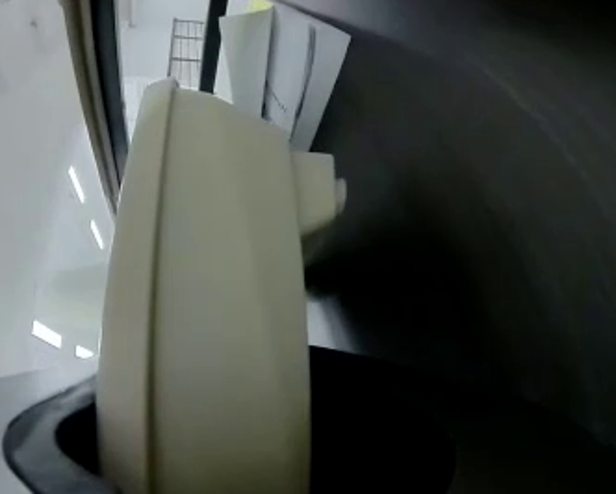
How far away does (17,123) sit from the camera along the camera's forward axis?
222.0 cm

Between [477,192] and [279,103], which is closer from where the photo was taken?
[477,192]

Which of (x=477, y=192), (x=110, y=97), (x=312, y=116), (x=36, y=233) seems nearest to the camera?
(x=477, y=192)

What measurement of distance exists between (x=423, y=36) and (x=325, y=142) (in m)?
0.09

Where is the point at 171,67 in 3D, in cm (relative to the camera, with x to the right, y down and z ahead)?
(-246.6, -347.6, 429.0)

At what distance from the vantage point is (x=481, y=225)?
0.280 feet

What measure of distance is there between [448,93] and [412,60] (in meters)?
0.02

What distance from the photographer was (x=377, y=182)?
5.08 inches

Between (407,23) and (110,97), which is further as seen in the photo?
(110,97)

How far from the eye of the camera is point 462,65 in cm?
8.3

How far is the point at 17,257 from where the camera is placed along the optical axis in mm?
1882

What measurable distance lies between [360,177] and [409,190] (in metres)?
0.03

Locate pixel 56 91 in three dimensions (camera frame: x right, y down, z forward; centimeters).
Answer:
(-365.6, -233.2, 269.7)

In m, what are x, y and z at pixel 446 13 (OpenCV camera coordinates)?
(0.055, -0.079, 0.081)

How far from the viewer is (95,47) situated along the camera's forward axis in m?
0.30

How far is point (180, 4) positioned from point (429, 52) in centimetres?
755.5

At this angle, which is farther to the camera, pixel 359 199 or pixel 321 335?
pixel 321 335

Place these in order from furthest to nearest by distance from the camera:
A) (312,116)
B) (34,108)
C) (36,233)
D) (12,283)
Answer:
1. (34,108)
2. (36,233)
3. (12,283)
4. (312,116)

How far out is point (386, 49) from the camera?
11.1 centimetres

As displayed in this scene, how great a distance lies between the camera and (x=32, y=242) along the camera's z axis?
2.02 m

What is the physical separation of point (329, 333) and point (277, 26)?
20.9 centimetres

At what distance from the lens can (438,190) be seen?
100mm

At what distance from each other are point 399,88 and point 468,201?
2.21 inches
